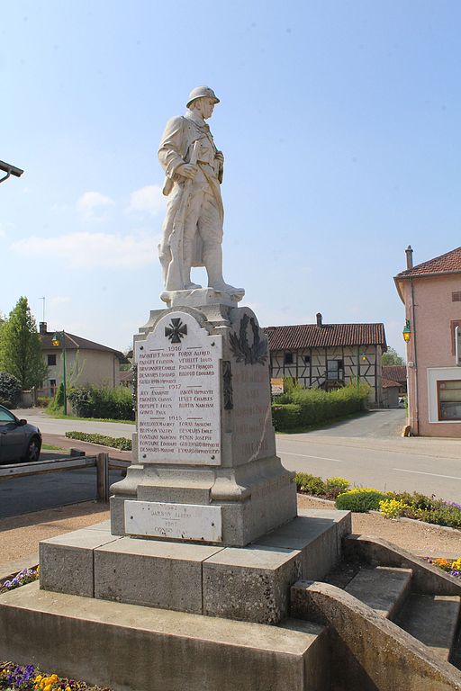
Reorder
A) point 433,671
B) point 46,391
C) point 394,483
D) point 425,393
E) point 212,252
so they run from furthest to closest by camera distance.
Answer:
point 46,391
point 425,393
point 394,483
point 212,252
point 433,671

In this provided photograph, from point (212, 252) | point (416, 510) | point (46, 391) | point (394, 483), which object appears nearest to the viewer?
point (212, 252)

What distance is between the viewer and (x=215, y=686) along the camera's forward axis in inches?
147

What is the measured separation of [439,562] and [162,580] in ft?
9.76

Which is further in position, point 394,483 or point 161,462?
point 394,483

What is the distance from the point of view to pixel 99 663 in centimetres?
411

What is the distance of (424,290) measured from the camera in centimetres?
2597

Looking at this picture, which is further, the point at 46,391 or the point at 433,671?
the point at 46,391

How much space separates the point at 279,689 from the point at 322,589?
0.72 metres

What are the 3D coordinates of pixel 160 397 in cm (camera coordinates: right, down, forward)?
(-61, 46, 530)

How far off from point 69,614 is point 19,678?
0.50 meters

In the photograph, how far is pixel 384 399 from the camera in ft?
182

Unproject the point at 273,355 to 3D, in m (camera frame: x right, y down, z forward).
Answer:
(3.56, 0.86, 50.16)

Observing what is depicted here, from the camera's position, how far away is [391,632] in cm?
373

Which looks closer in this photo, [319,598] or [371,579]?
[319,598]

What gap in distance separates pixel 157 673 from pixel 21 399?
4577 cm

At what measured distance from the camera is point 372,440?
23.6 meters

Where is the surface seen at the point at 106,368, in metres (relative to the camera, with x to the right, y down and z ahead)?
(-12.44, 2.31, 60.53)

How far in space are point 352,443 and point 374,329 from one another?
29.0 meters

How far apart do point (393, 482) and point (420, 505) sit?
3.80 metres

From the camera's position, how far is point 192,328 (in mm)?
5219

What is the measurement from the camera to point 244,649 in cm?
368

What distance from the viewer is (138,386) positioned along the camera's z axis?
5445 millimetres
